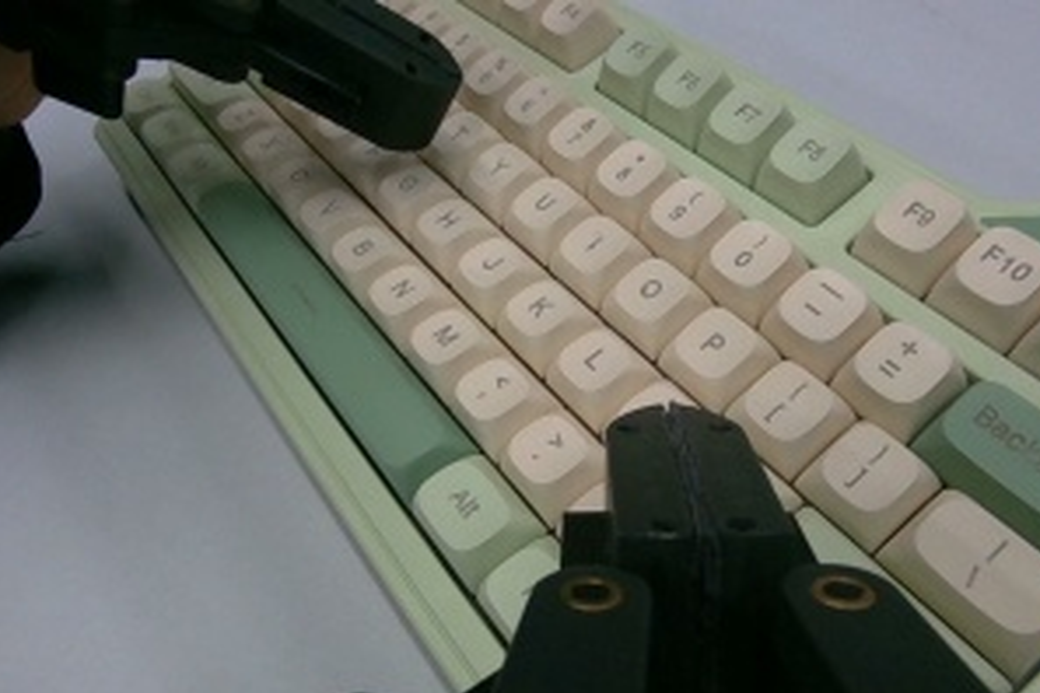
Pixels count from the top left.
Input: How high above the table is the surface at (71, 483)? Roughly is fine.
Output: Its height is 0 inches.
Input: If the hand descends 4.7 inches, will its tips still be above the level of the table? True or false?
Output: false
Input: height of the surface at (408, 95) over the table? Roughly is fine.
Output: Its height is 2 inches.
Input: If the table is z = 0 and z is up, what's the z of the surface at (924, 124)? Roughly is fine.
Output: It's 0 inches up.
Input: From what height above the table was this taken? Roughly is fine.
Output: It's 6 inches up.
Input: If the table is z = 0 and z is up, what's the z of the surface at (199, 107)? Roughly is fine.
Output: It's 1 inch up.
